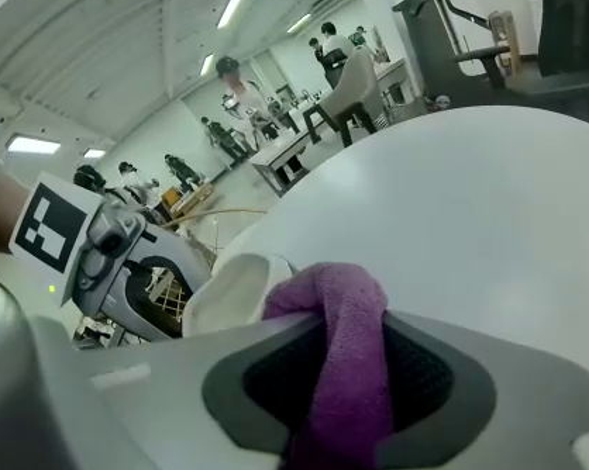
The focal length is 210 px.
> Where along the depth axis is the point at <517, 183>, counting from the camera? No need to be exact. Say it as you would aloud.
Eleven centimetres
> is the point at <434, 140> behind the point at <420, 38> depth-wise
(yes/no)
No
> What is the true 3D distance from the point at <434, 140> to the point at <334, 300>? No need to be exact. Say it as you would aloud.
Twenty-five centimetres
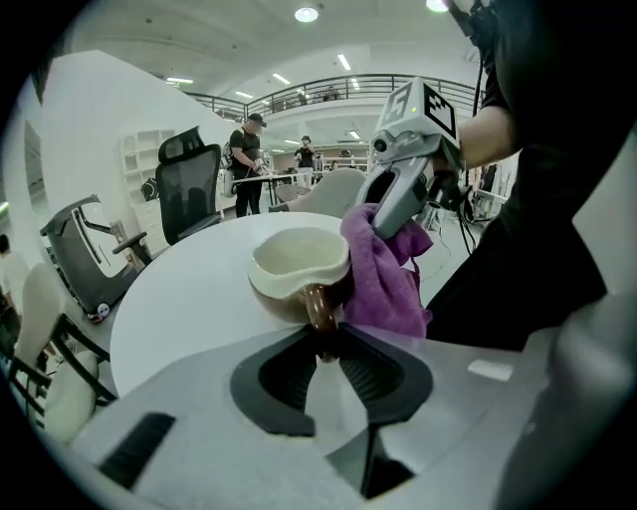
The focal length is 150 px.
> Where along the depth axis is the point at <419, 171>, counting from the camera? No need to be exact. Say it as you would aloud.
Thirteen centimetres
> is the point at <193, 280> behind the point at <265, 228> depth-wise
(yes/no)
No
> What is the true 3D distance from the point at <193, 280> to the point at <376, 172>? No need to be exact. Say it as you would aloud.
Thirty-two centimetres
